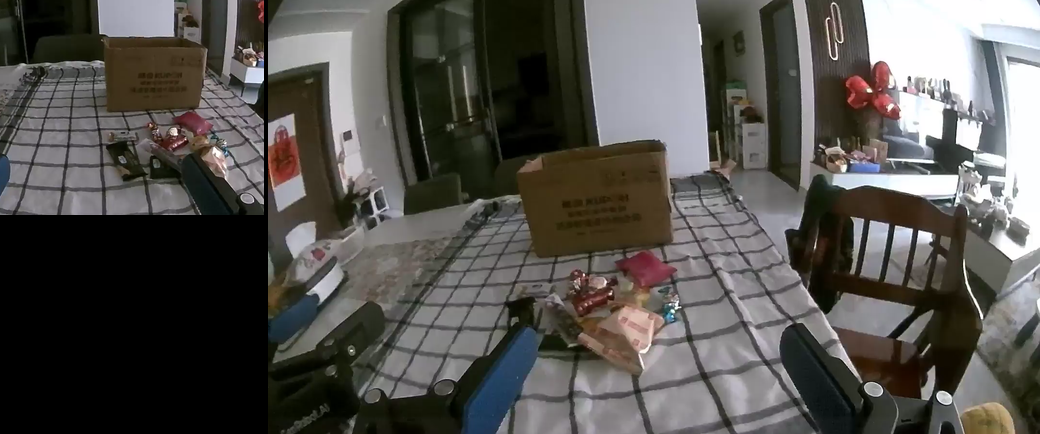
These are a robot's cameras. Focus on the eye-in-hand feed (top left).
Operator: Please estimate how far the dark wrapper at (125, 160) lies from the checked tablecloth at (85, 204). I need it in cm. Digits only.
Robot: 10.0
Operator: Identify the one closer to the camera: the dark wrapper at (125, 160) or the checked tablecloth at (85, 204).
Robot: checked tablecloth
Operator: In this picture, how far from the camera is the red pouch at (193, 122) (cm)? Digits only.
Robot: 41.8
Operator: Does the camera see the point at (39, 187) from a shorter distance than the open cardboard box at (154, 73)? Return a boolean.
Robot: True
